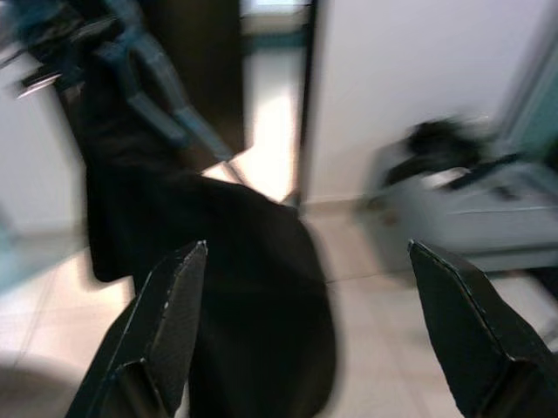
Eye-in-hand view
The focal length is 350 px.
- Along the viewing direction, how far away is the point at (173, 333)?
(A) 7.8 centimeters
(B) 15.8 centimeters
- A
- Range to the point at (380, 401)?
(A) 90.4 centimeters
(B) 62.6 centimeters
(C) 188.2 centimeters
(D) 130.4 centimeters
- A
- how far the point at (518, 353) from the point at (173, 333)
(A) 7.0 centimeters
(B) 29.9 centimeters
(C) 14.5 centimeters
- A
